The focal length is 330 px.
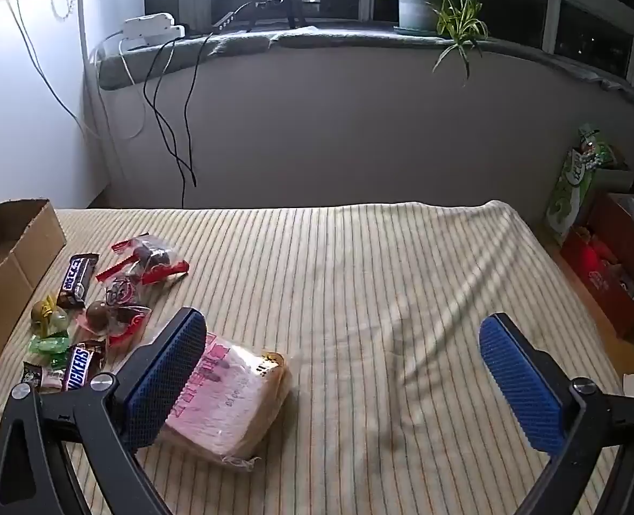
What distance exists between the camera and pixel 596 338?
0.722 ft

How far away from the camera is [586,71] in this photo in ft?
1.675

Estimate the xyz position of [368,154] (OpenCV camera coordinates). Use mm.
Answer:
(110, -222, 678)

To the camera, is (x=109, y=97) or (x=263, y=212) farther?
(x=109, y=97)

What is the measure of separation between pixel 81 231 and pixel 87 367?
0.813ft

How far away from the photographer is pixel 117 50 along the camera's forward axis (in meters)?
0.547

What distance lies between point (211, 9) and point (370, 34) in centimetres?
104.1

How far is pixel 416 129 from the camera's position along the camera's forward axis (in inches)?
25.21

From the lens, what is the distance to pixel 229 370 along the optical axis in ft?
0.658

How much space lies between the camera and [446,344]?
250mm

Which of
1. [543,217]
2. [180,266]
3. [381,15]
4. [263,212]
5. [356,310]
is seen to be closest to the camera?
[356,310]

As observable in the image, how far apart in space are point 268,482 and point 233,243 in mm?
250

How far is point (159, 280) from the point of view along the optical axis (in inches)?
11.65

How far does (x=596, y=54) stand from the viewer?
1.031m

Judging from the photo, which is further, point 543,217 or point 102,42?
point 543,217

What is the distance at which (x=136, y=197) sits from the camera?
30.13 inches

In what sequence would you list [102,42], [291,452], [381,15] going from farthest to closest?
[381,15] → [102,42] → [291,452]

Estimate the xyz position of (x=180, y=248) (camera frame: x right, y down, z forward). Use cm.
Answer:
(-15.3, -0.7, 34.9)

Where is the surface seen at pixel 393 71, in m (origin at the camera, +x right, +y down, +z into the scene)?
(0.149, -0.364, 0.561)

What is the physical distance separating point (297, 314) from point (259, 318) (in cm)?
3.3

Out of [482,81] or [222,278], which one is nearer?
[222,278]

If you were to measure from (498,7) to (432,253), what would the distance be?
148.4cm

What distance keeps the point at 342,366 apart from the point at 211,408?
0.103 m
